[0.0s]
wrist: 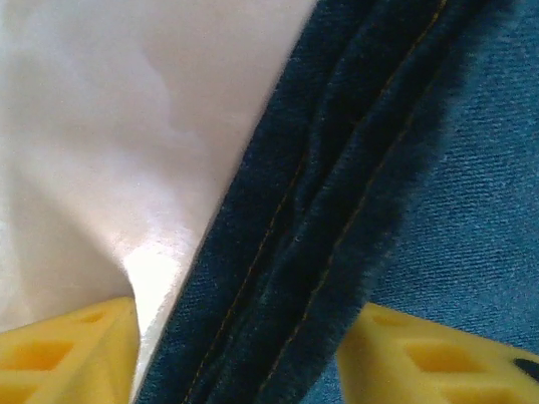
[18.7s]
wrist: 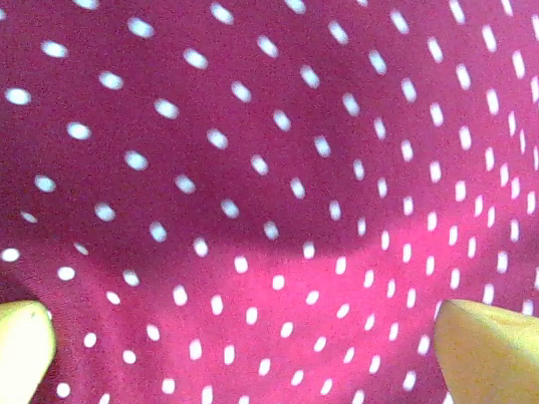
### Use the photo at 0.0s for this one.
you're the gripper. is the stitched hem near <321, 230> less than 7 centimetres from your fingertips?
Yep

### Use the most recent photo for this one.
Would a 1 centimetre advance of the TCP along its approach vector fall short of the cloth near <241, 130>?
Yep

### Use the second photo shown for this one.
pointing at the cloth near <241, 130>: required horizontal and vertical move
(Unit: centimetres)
0.1 centimetres to the right, then 3.8 centimetres up

